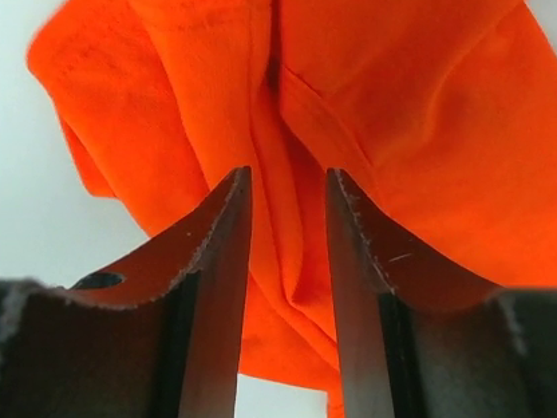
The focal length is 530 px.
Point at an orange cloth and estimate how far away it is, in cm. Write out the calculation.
Position in the image: (287, 178)
Opposite edges: (80, 173), (528, 9)
Size in the image = √((528 − 80)² + (173 − 9)²) = 477 px
Real size ≈ 17.8 cm
Distance from the camera = focal length × real size / size in the image = 530 × 17.8 / 477 = 19.8 cm
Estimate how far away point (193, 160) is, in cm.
19.2
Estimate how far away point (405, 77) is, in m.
0.186
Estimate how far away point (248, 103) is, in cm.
16.6
